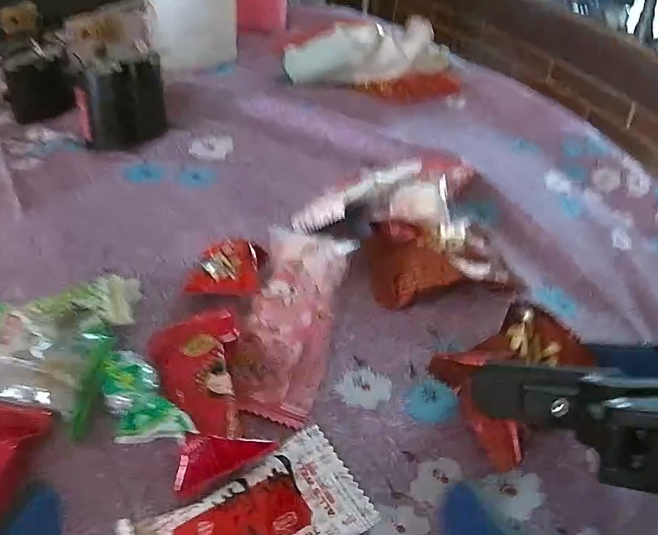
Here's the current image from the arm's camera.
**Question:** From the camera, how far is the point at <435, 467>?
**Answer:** The depth is 15.6 centimeters.

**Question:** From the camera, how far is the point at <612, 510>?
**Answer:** The depth is 14.7 centimeters.

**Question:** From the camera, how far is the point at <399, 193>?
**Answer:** The depth is 23.7 centimeters.

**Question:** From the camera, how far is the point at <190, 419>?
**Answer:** The depth is 13.7 centimeters.

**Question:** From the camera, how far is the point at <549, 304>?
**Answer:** The depth is 23.0 centimeters.

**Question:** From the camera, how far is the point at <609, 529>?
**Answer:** The depth is 14.1 centimeters.

